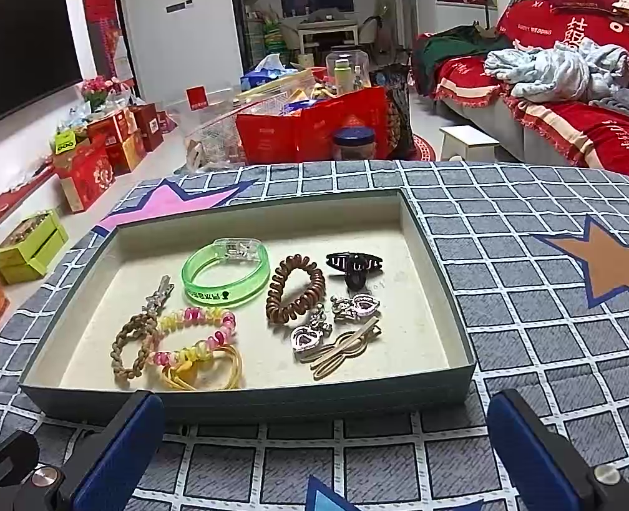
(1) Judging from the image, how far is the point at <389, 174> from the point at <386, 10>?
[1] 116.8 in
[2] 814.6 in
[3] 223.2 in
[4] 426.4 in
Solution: [3] 223.2 in
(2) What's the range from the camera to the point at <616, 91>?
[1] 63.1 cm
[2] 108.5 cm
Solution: [2] 108.5 cm
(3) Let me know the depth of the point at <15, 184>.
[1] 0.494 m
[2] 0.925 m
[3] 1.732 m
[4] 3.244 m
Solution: [3] 1.732 m
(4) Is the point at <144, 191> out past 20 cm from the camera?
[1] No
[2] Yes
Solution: [2] Yes
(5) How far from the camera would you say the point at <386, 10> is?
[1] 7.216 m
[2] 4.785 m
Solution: [2] 4.785 m
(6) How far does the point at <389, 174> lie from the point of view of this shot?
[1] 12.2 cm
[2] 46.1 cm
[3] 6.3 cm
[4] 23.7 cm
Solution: [2] 46.1 cm
